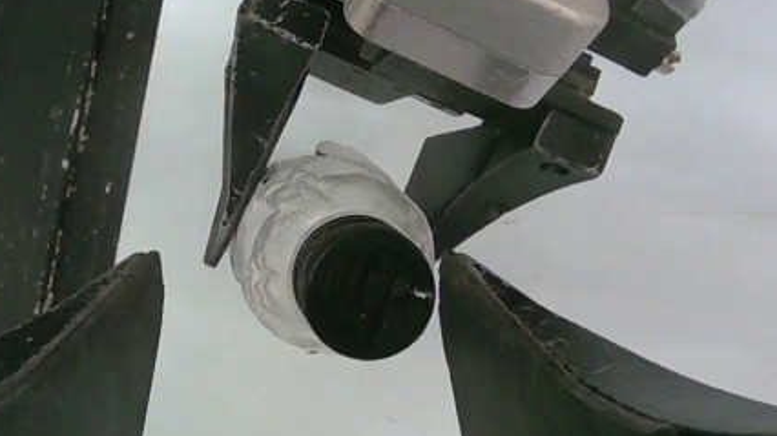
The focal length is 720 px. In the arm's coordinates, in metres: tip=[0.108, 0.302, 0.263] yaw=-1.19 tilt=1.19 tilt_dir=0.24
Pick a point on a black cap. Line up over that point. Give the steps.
Black cap: pixel (365, 290)
Where the gripper would land: (159, 343)
Error right in the picture ≈ 0.020 m
Error up in the picture ≈ -0.003 m
Picture right, in the arm's axes = (cos(yaw), sin(yaw)) = (cos(-1.19), sin(-1.19)) = (0.372, -0.928)
Picture up, in the arm's axes = (-sin(yaw), cos(yaw)) = (0.928, 0.372)
Move = error right * picture right + error up * picture up = 0.020 * (0.372, -0.928) + (-0.003) * (0.928, 0.372) = (0.005, -0.020) m
New position = tip + move = (0.108, 0.302) + (0.005, -0.020) = (0.113, 0.282) m
Length of the move = sqrt(0.005^2 + (-0.020)^2) = 0.021 m
Lined up before moving (within 0.02 m)? 0.021 >= 0.02, so no
